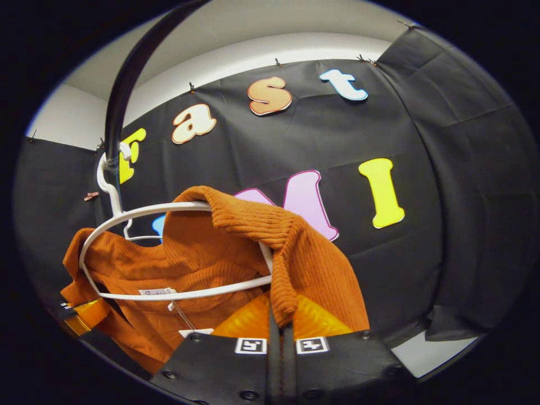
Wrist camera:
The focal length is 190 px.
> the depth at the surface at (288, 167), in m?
Around 0.630 metres.
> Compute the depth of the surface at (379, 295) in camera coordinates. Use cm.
Looks like 52.7 centimetres.
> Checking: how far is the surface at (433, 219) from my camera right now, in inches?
The camera is 21.0 inches from the surface at (433, 219).
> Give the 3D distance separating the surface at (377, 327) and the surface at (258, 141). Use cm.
It's about 106.1 centimetres.
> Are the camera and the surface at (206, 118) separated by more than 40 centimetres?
Yes
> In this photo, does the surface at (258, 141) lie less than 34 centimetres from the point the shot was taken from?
No
